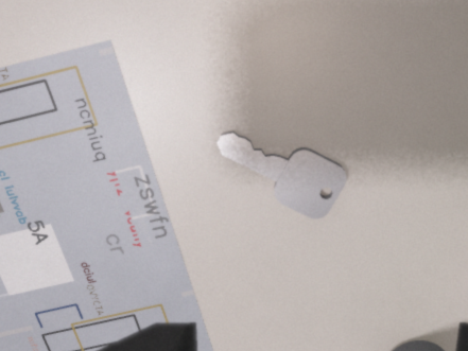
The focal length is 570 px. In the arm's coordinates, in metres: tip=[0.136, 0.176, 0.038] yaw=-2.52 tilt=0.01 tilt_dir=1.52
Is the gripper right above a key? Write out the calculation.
Key: at (291, 174)
Going straight down, the gripper lands at: (302, 180)
Gap right in the picture ≈ -0.003 m
Gap up in the picture ≈ 0.002 m
Picture right, in the arm's axes = (cos(yaw), sin(yaw)) = (cos(-2.52), sin(-2.52)) = (-0.813, -0.582)
Picture up, in the arm's axes = (-sin(yaw), cos(yaw)) = (0.582, -0.813)
Move = gap right * picture right + gap up * picture up = -0.003 * (-0.813, -0.582) + 0.002 * (0.582, -0.813) = (0.004, 0.000) m
Goal = tip + move = (0.136, 0.176) + (0.004, 0.000) = (0.140, 0.176) m
Distance to move = sqrt(0.004^2 + 0.000^2) = 0.004 m
Lined up (within 0.02 m)? 0.004 < 0.02, so yes
